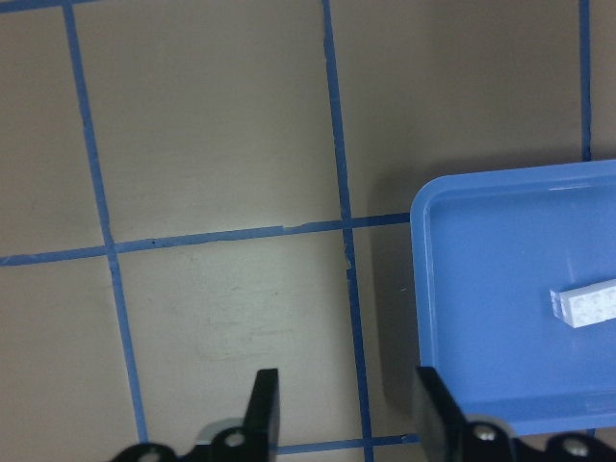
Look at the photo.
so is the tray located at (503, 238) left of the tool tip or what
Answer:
no
